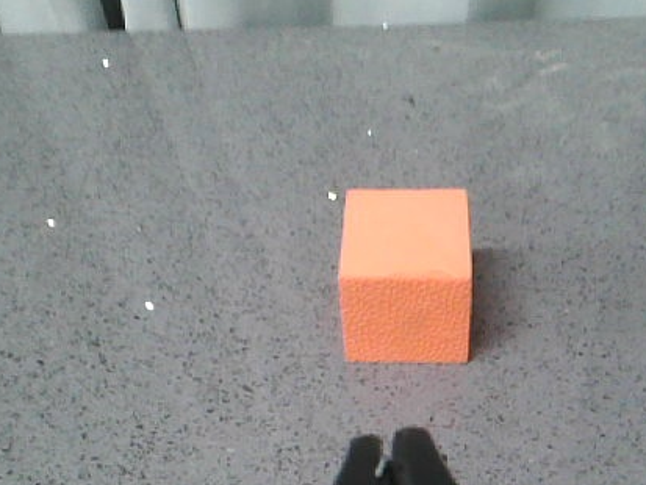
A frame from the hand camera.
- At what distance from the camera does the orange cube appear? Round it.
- By my estimate, the orange cube is 35 cm from the camera.
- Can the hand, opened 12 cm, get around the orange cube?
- yes
